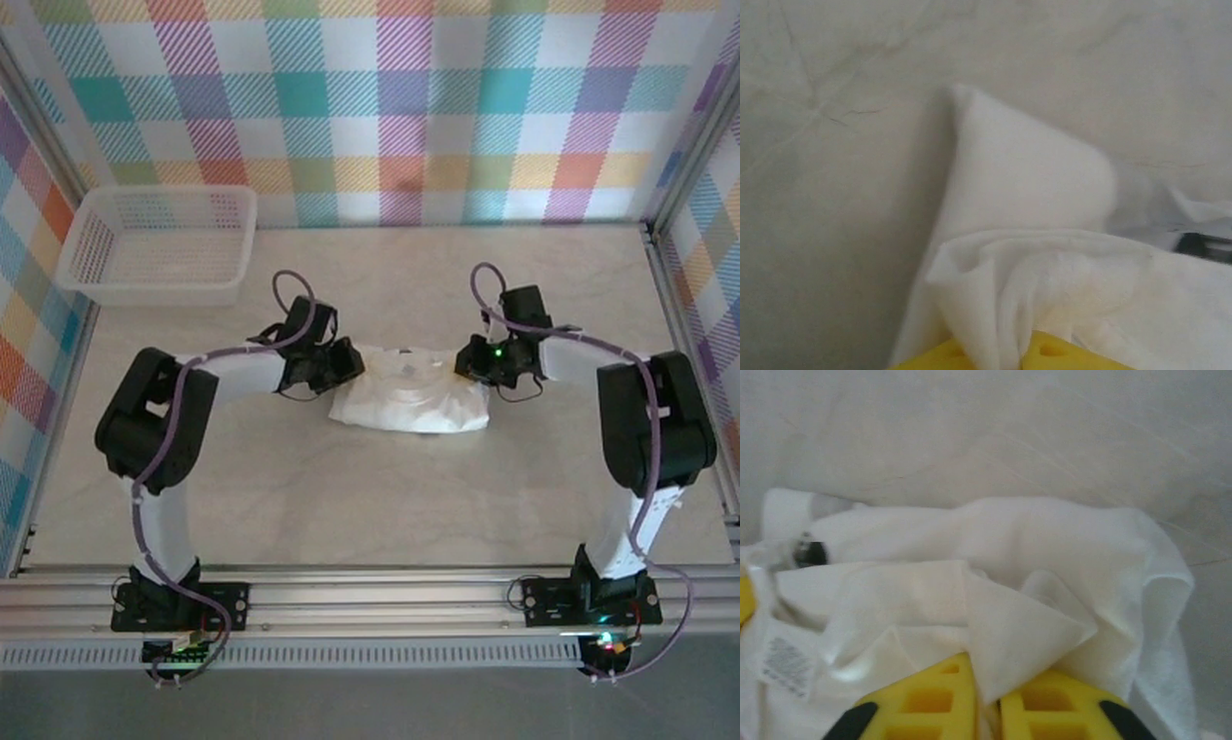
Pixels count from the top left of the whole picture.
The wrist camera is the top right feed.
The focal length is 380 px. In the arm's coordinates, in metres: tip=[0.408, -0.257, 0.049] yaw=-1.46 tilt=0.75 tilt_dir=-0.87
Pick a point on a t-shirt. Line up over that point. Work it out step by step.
T-shirt: pixel (1018, 295)
Spot straight below the gripper: (961, 329)
Offset right in the image ~ 0.000 m
Offset up in the image ~ 0.016 m
Image right, in the arm's axes = (cos(yaw), sin(yaw)) = (cos(-1.46), sin(-1.46)) = (0.111, -0.994)
Image up, in the arm's axes = (-sin(yaw), cos(yaw)) = (0.994, 0.111)
Move = offset right * image right + offset up * image up = 0.000 * (0.111, -0.994) + 0.016 * (0.994, 0.111) = (0.016, 0.002) m
New position = tip + move = (0.408, -0.257) + (0.016, 0.002) = (0.424, -0.255) m
Distance to move = sqrt(0.016**2 + 0.002**2) = 0.016 m
Already lined up (within 0.02 m)? 0.016 < 0.02, so yes
